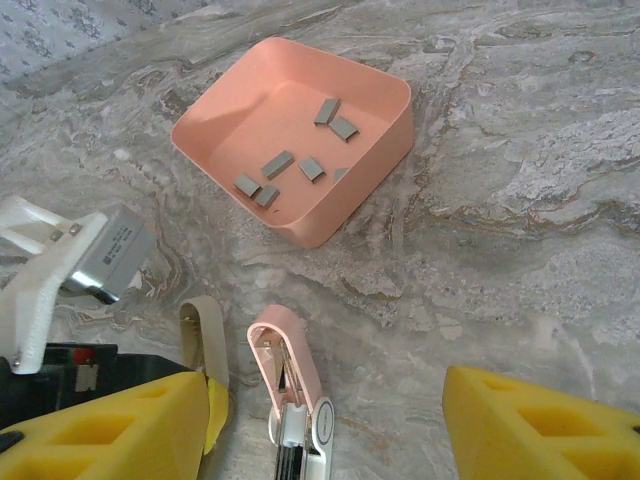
Prompt: Camera distance of the pink-and-white stapler at (290, 370) (inches)? Just the number.
Response: 7.8

Prompt: The surface at (267, 269) to the surface at (90, 334), how far (inches)? Just the number.
Response: 6.5

Prompt: Tell me: the counter at (520, 199) or the surface at (267, 269), which is nearer the camera?
Response: counter at (520, 199)

Prompt: Is the salmon tray at (351, 195) less than 20 inches out from the lens?
Response: Yes.

Prompt: Please determine how far apart the surface at (464, 198) and the counter at (520, 199) are. (in inches) Just the number.
Response: 1.3

Prompt: nearer the camera? the surface at (326, 108) or the surface at (196, 323)
Response: surface at (196, 323)

Prompt: Tell me the distance between the pink-and-white stapler at (290, 370) and the surface at (326, 108). (in inches) Just the number.
Response: 8.7

Prompt: Length of the straight line joining the salmon tray at (351, 195) and the surface at (351, 414) (inches)? Just the number.
Response: 5.2

